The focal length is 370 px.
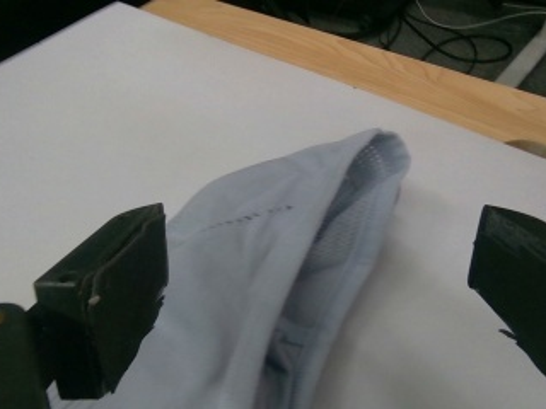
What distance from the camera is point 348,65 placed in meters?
0.397

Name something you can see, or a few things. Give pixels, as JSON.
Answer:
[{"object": "notch", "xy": [536, 150]}]

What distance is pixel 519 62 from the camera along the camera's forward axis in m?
1.274

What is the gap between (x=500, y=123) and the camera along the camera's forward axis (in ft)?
1.042

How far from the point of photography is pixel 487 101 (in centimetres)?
33.6

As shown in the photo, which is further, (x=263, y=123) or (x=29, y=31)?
(x=29, y=31)

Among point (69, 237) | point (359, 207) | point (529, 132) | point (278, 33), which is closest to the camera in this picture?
point (359, 207)

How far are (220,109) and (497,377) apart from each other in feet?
0.953

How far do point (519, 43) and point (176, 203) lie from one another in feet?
5.294

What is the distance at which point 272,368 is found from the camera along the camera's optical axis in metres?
0.187

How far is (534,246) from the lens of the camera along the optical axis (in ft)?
0.241

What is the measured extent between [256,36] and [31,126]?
0.271m

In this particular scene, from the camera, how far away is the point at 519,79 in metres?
1.226

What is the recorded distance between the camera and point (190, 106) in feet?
1.175

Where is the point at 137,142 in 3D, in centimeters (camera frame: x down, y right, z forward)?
(-5.6, -12.2, 33.5)

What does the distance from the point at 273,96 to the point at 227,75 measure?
0.207 ft

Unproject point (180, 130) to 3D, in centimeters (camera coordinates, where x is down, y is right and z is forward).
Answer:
(-6.7, -8.4, 33.7)

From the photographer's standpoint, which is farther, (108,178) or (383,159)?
(108,178)
